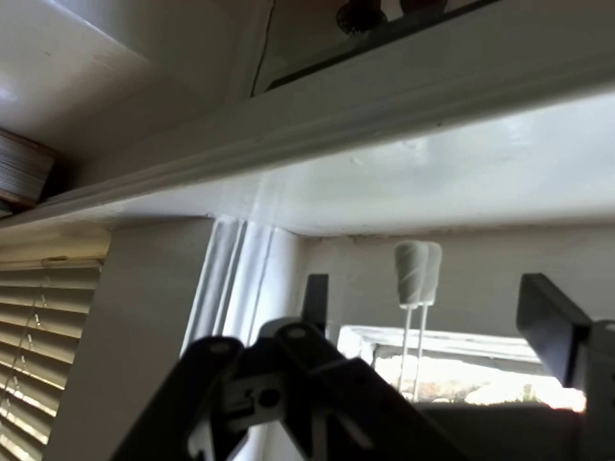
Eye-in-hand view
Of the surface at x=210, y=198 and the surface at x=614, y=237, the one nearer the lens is the surface at x=614, y=237.
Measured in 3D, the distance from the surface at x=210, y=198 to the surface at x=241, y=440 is 149 mm.
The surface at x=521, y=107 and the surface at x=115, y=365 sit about 270 mm from each other.
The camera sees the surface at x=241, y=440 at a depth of 117 mm.
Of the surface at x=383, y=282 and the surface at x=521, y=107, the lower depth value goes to the surface at x=521, y=107.
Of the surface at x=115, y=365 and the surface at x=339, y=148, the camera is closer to the surface at x=339, y=148.
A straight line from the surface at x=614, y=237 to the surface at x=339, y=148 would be 109 mm long.
